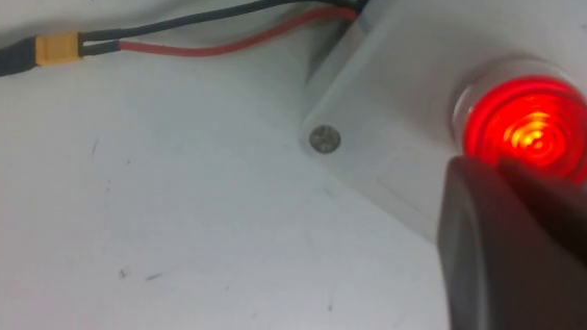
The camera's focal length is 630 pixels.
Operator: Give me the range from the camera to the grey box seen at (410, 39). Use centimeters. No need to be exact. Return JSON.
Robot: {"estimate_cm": 14}
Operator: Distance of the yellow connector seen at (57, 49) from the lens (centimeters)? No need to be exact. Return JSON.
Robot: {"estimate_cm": 22}
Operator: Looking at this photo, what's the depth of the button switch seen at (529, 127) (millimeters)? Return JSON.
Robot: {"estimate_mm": 129}
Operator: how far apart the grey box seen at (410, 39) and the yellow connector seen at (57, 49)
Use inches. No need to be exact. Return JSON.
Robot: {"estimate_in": 5}
